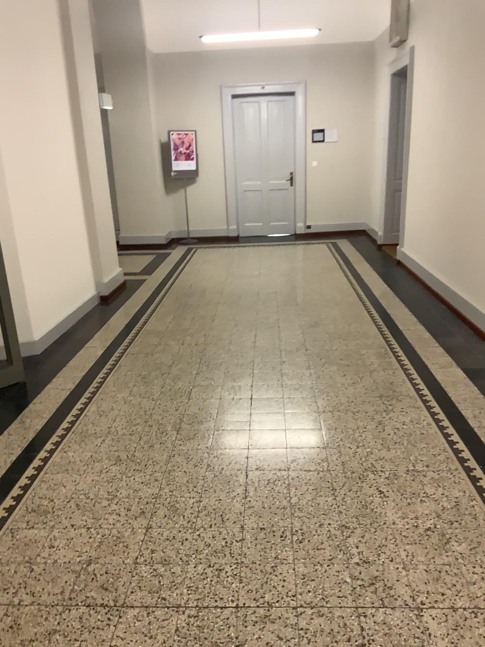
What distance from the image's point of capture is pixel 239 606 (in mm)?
1823

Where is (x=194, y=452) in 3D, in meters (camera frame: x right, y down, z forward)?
(-0.24, 0.70, 2.77)

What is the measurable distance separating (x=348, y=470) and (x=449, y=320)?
248 centimetres

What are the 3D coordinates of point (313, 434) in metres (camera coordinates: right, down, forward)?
(0.39, 0.64, 2.89)

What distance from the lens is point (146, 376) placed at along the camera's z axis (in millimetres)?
3721

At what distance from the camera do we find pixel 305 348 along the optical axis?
162 inches

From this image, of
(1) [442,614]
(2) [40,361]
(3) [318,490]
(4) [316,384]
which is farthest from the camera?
(2) [40,361]

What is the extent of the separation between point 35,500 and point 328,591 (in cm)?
137

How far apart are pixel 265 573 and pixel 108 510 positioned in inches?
30.6

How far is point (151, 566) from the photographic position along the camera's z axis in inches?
79.3

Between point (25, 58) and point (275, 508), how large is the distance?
3.81 metres

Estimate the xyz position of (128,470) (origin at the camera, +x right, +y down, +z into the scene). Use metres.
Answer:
(-0.56, 0.76, 2.64)

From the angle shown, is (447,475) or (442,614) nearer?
(442,614)

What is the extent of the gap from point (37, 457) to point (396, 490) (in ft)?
5.87

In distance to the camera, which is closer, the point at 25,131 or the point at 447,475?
the point at 447,475

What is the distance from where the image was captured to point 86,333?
467cm

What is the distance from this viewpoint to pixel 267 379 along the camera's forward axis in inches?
142

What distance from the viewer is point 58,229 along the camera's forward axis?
4.77 m

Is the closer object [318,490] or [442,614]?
[442,614]

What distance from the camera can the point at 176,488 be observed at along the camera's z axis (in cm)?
249

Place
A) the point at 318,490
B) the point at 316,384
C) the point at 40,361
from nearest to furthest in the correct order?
the point at 318,490
the point at 316,384
the point at 40,361

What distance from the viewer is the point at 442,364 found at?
3686 millimetres

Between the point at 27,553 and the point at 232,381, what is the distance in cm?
174
